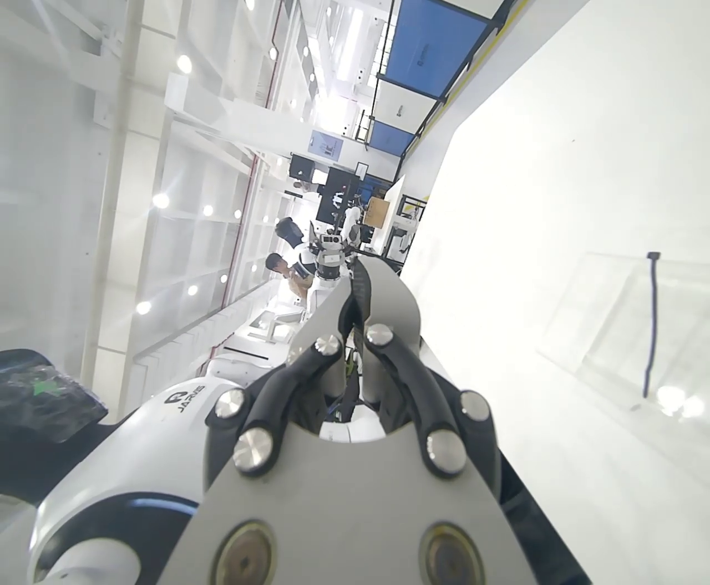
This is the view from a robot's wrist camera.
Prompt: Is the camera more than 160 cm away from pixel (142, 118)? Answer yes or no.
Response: Yes

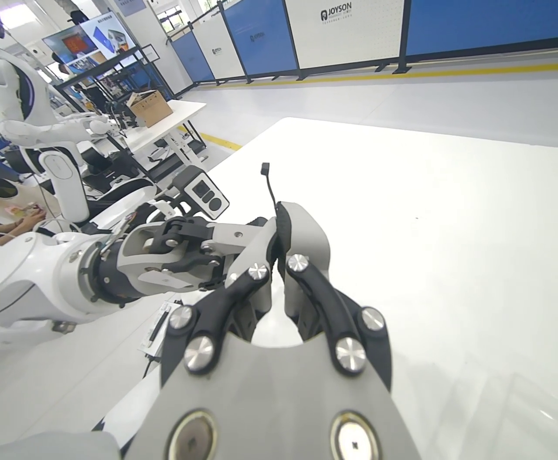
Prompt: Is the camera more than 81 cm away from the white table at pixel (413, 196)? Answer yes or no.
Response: No

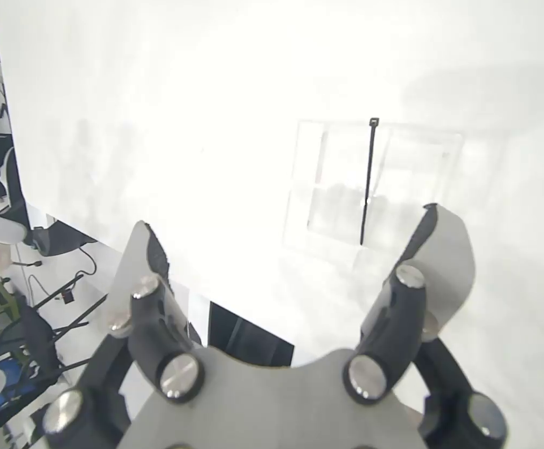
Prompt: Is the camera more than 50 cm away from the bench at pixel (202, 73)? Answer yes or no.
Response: No

